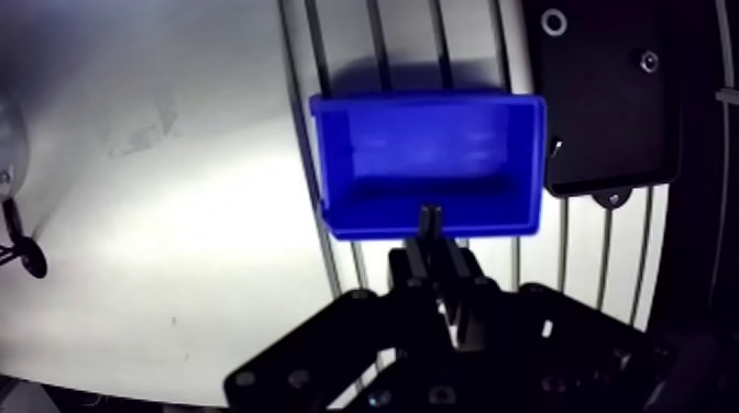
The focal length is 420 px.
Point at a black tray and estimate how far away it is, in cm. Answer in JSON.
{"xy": [605, 109], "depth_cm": 31.7}
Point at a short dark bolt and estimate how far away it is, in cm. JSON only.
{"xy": [431, 216], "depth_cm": 17.3}
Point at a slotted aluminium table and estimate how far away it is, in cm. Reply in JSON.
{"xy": [541, 255], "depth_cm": 37.7}
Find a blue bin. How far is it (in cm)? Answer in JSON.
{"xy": [496, 216], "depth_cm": 31.1}
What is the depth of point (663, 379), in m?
0.09
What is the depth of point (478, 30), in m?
0.31
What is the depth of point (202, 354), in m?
0.45
